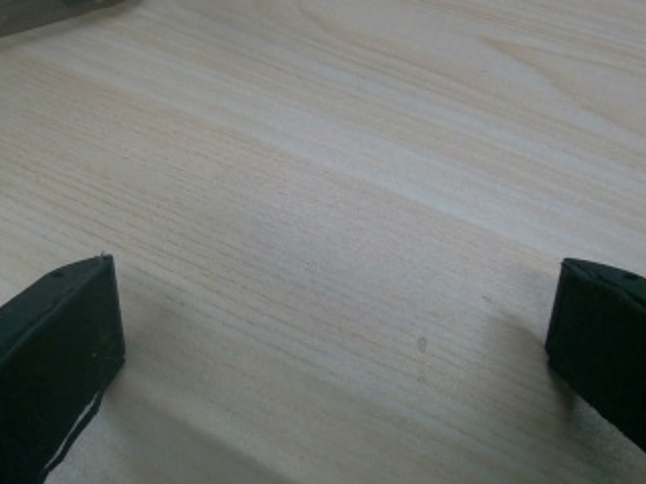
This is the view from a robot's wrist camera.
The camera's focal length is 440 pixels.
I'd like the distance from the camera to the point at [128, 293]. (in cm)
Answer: 10.1 centimetres.
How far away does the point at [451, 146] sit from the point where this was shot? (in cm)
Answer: 12.6 centimetres.
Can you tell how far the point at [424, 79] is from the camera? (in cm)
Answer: 13.7 centimetres.
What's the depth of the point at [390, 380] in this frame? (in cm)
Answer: 9.6 centimetres.
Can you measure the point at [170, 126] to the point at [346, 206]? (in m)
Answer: 0.056 metres.
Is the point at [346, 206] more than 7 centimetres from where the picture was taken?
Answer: Yes.
